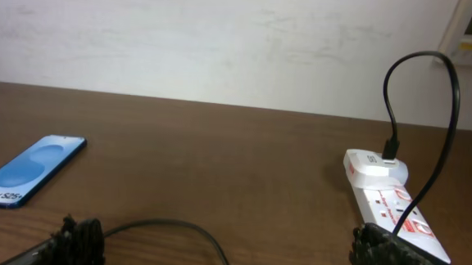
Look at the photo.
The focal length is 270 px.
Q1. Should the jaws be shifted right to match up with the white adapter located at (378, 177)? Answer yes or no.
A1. yes

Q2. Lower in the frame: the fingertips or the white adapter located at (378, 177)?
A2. the fingertips

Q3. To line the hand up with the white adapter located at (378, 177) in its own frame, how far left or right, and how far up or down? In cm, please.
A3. 18.5cm right, then 11.7cm down

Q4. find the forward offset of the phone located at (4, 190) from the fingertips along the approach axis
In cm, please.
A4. 19.8cm

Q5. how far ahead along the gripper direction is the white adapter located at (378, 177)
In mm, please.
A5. 216mm

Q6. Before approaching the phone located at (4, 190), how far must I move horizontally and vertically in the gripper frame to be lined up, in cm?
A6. 28.8cm left, then 12.9cm down

